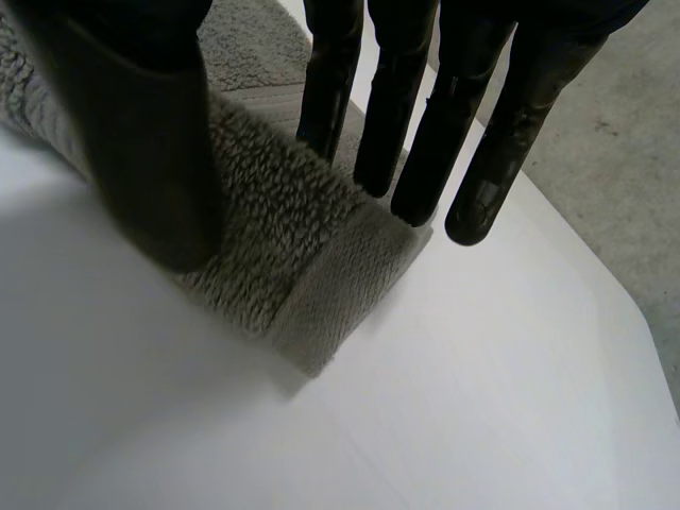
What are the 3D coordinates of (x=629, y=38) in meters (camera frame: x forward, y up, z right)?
(0.479, 0.246, 0.339)

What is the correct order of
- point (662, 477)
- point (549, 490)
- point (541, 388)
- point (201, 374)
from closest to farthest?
1. point (201, 374)
2. point (549, 490)
3. point (541, 388)
4. point (662, 477)

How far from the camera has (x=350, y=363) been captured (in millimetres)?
151

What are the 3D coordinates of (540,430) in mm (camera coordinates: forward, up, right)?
(210, -91, 103)

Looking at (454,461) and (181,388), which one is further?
(454,461)

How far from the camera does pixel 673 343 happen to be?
57.5 centimetres

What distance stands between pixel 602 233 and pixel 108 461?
63.2 centimetres

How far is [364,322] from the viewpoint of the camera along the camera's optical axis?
0.553ft

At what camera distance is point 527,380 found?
228 mm

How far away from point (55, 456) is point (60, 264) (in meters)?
0.05

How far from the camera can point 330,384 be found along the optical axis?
141 mm

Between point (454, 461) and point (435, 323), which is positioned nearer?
point (454, 461)

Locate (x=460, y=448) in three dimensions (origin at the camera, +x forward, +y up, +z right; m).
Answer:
(0.164, -0.078, 0.049)

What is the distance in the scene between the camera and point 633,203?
53.6cm

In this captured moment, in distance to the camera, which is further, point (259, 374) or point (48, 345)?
point (259, 374)

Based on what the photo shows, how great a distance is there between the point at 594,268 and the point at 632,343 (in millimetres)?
117

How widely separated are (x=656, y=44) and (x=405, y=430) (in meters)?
0.55

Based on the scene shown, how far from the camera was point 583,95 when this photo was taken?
0.52 m

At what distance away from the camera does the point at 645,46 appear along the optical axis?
0.48 meters

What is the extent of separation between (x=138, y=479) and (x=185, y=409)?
0.061 feet

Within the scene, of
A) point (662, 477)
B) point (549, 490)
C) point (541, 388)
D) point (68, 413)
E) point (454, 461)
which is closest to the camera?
point (68, 413)

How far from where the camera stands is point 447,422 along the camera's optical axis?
0.17 meters

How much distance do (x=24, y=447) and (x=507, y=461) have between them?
0.17 metres
